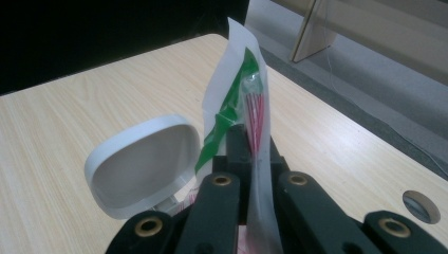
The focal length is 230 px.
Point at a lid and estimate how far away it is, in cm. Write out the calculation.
Pixel: (138, 169)
Opposite edges: (91, 192), (198, 138)
Size in pixels = sqrt((198 - 91)^2 + (192 - 138)^2) = 120 px
Real size: about 7.3 cm
Depth = focal length * real size / size in pixels = 230 * 7.3 / 120 = 14.0 cm
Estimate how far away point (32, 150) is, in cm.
31.2
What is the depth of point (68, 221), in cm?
25.8
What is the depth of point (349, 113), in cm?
155.1
